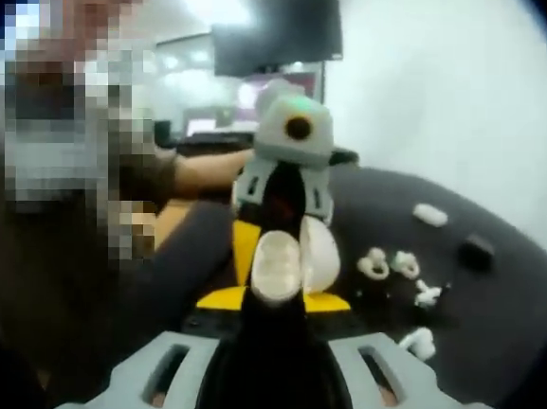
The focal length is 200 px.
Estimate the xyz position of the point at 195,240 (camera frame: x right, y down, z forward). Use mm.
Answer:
(-79, 38, 191)

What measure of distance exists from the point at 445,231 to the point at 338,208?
17.9 centimetres

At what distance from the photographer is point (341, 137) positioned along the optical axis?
1554 mm

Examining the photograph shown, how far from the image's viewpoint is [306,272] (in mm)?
111

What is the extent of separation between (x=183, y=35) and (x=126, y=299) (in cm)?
339.2

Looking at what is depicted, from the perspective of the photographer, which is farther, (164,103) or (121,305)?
(164,103)

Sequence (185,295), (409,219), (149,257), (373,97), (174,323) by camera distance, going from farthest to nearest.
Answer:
(373,97)
(409,219)
(149,257)
(185,295)
(174,323)

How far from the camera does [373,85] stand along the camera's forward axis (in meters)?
0.914

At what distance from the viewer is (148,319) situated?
9.4 cm

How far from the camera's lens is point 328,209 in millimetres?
175

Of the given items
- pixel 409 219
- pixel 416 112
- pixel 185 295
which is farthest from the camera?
pixel 416 112

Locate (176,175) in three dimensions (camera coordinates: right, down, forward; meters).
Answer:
(-0.168, -0.049, 0.318)

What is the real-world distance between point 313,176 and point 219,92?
2.670m

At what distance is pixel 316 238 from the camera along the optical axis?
119 mm

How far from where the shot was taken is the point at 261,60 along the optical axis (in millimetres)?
696

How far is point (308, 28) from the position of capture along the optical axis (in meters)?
0.507

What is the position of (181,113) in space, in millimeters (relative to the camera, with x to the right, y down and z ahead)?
(-1270, -1250, 2349)

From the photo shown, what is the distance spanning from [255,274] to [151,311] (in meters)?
0.077

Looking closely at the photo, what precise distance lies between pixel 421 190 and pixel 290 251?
19.76 inches

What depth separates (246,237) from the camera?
145mm

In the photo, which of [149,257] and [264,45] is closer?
[149,257]

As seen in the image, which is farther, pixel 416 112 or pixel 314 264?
pixel 416 112

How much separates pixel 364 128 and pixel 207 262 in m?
1.275
